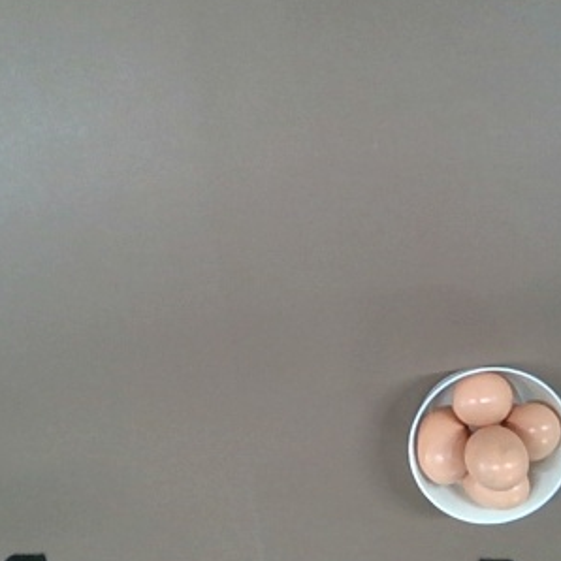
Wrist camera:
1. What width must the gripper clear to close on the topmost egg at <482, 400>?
4.3 centimeters
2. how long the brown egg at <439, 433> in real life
5.3 centimeters
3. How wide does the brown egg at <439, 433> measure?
3.3 centimeters
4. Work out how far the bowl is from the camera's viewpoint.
53.1 centimeters
